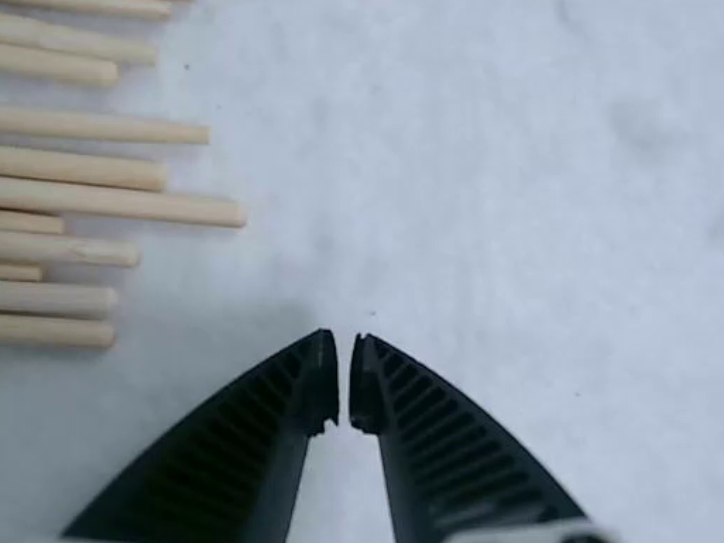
**What's the z-distance of the loose chopsticks located at 44,168 from the camera?**
Around 13.2 centimetres

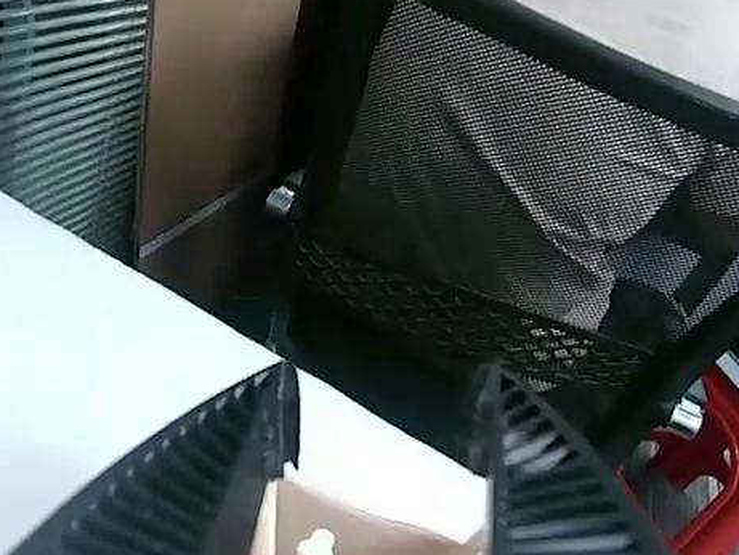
**What's the z-distance of the spot at 132,478 from the camera?**
Around 9.7 centimetres

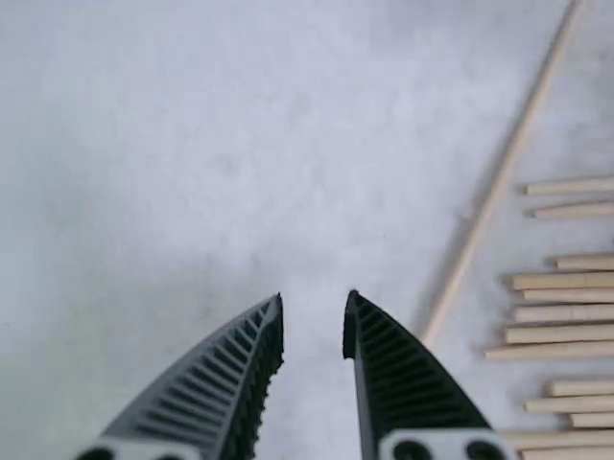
**What's the z-distance of the spot at 385,351 from the camera?**
Around 10.2 centimetres

